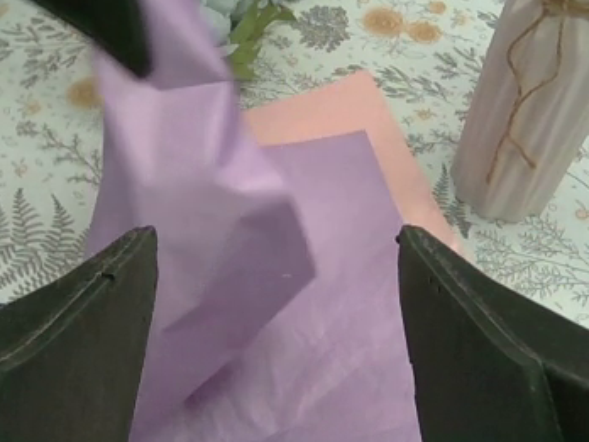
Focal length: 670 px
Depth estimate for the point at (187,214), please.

302 millimetres from the camera.

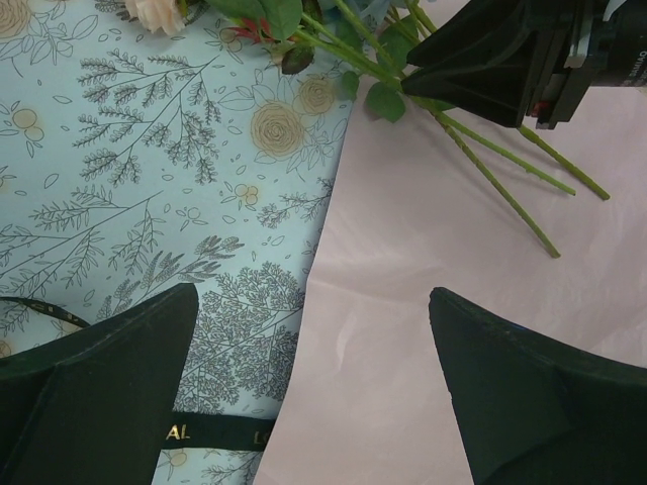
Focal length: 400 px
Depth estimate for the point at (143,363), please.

103 millimetres from the camera.

